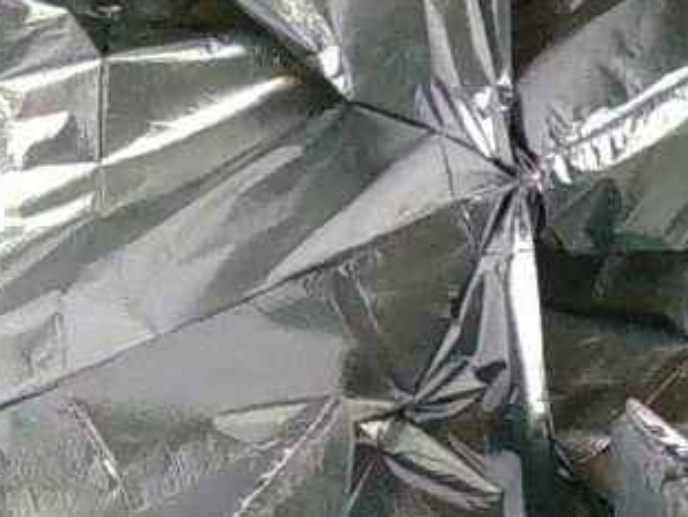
The camera is separated from the point at <76, 353> by 17.4 centimeters.
Relative to the camera, the point at <149, 214> sits at a depth of 18.8 centimeters.
Taking depth into account, the point at <149, 214> and the point at <83, 260> are 1.6 centimeters apart.
